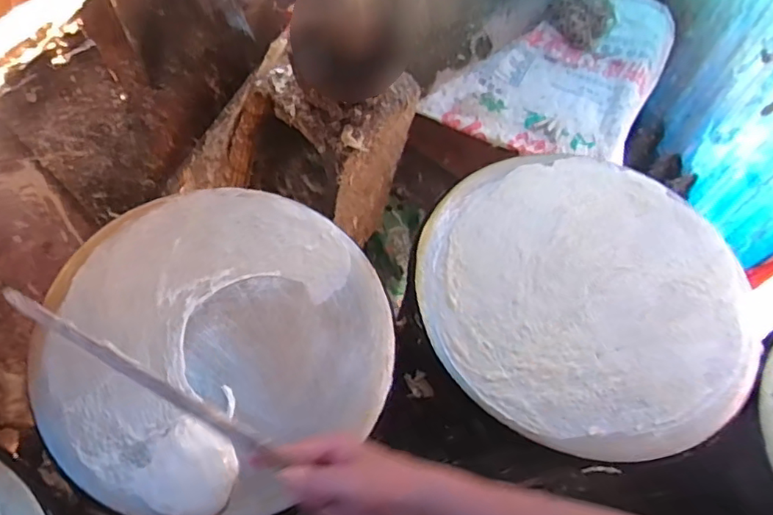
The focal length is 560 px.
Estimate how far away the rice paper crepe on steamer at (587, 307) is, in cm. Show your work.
Edge pixels: (417, 307), (752, 307)
Actual span: about 38.5 cm
Apparent span = 752 - 417 = 335 px
Distance = focal length * actual span / apparent span = 560 * 38.5 / 335 = 64.4 cm
